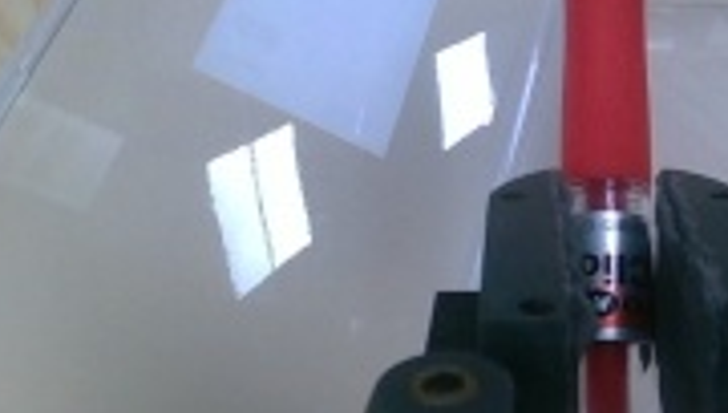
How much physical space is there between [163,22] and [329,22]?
0.086 ft

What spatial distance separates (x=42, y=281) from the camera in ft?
0.390

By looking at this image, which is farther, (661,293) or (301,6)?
(301,6)

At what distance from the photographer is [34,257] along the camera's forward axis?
0.119m

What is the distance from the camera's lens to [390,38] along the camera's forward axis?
152 mm

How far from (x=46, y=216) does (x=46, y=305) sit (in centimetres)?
1.1

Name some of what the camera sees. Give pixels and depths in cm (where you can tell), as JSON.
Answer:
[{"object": "red pen", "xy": [604, 14], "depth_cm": 11.0}, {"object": "open clear plastic case", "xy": [179, 317]}]

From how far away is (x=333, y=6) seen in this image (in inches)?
5.84

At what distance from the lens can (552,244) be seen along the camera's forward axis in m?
0.085

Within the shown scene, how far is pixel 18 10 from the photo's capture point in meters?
0.250

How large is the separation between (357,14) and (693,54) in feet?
0.228

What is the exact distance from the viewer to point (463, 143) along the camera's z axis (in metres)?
0.155

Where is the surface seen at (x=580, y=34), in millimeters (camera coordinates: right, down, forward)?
(28, -22, 111)

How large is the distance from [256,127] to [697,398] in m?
0.082

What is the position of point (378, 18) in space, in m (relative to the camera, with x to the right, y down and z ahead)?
(0.003, -0.032, 0.151)

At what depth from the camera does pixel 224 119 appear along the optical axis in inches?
5.30
